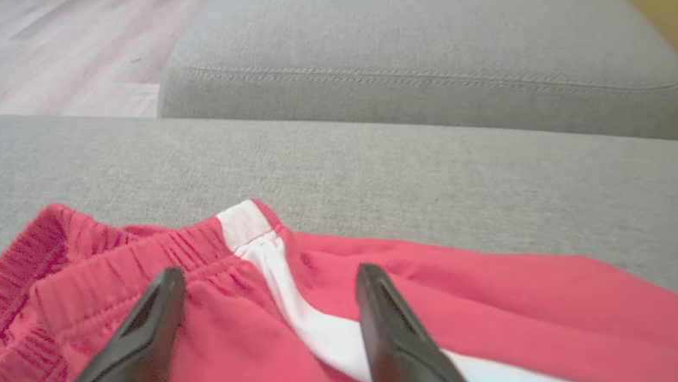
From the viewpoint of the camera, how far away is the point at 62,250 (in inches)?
5.94

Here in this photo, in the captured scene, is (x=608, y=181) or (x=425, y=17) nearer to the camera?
(x=608, y=181)

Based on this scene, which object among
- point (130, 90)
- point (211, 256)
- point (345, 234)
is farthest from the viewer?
point (130, 90)

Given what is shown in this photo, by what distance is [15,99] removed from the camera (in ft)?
3.52

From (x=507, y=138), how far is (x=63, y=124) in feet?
0.99

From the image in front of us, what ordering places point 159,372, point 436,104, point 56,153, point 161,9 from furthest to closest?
point 161,9
point 436,104
point 56,153
point 159,372

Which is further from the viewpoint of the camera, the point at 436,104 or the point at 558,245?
the point at 436,104

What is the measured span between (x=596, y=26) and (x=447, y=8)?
0.15 m

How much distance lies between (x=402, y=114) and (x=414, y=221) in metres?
0.27

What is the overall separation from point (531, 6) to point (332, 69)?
233 millimetres

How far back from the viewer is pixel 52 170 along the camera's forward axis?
0.761ft

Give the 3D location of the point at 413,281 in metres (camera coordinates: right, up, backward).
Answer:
(0.026, -0.032, -0.152)

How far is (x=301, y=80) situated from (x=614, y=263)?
0.33 m

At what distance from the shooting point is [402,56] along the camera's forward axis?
1.500 feet

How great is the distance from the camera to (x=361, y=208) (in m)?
0.22

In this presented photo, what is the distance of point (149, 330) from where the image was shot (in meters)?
0.08

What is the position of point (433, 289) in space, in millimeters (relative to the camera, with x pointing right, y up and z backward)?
(32, -34, -149)

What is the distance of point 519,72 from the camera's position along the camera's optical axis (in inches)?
17.80

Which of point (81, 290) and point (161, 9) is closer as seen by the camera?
point (81, 290)

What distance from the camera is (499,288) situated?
154 millimetres

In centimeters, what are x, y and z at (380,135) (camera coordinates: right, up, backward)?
(2.6, 3.5, -29.1)

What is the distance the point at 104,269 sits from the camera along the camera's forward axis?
4.08 inches

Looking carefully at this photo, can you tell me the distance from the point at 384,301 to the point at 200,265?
5.6 cm
